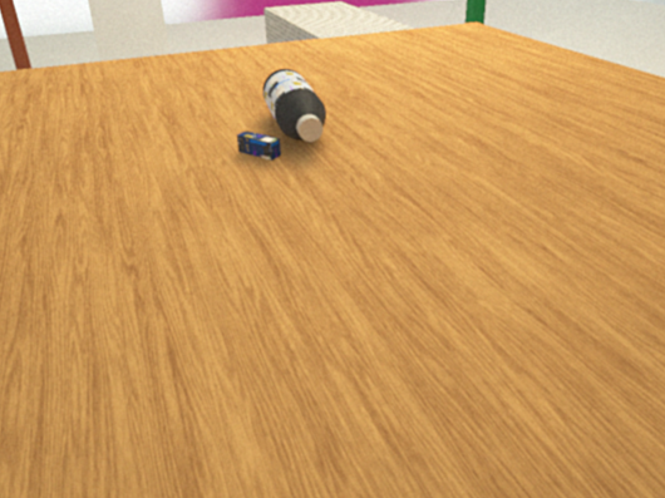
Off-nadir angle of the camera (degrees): 58
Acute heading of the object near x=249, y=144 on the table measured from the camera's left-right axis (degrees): 34
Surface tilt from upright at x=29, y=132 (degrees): 90
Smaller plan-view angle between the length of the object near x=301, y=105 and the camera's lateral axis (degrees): 75
